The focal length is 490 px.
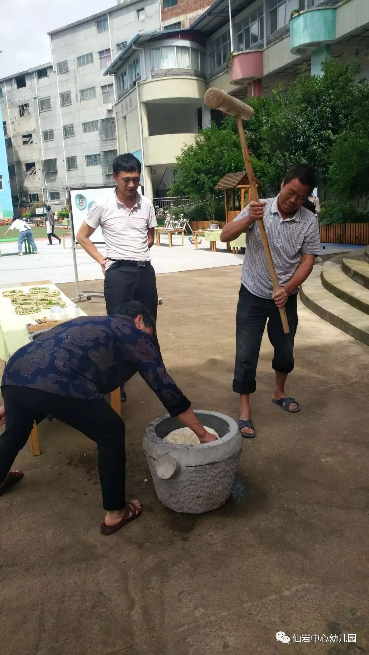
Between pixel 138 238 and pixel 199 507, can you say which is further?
pixel 138 238

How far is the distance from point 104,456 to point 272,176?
18.7m

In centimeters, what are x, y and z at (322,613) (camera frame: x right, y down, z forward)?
(55, 114, 197)

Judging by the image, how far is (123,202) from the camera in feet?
12.7

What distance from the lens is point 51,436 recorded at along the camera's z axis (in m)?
3.67

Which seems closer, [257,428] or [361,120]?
[257,428]

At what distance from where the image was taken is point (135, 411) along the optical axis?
4047mm

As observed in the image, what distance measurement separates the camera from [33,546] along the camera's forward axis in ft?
8.01

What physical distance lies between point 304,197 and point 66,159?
151ft

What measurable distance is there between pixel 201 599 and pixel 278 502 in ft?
2.70

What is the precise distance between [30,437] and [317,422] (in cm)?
208

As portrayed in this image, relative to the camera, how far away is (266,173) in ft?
67.0

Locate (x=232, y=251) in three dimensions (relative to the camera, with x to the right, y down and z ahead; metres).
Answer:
(1.52, -2.40, 15.52)

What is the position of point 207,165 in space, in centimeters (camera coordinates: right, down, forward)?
(106, -744, 2262)

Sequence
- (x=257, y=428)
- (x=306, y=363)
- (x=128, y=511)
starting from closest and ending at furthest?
1. (x=128, y=511)
2. (x=257, y=428)
3. (x=306, y=363)

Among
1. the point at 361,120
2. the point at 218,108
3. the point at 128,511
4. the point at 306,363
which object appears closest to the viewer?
the point at 128,511

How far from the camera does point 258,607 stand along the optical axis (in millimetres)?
2012

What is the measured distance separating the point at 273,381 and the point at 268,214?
6.04 feet

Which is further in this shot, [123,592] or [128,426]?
[128,426]

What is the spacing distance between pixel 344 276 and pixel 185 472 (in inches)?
261

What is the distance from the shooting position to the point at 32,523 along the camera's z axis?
263 centimetres

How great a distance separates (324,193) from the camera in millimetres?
19656

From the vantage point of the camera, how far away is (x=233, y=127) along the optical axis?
22953 millimetres
